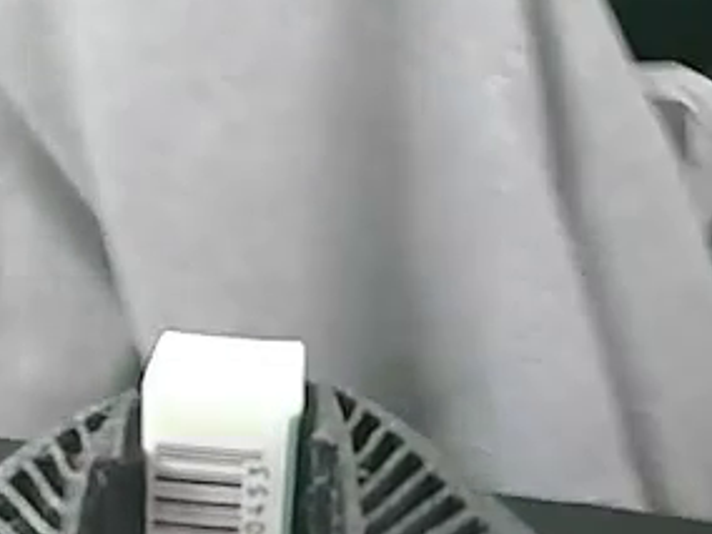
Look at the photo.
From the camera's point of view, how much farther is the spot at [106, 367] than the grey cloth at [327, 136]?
16.2 centimetres
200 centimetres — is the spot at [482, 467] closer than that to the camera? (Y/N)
Y
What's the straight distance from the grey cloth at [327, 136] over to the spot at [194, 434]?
59.3 centimetres
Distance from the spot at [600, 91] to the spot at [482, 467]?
24.9 centimetres
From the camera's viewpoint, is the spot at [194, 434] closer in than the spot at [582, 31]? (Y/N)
Y
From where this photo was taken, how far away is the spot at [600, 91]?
68.2 centimetres
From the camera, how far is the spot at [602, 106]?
68.4 centimetres
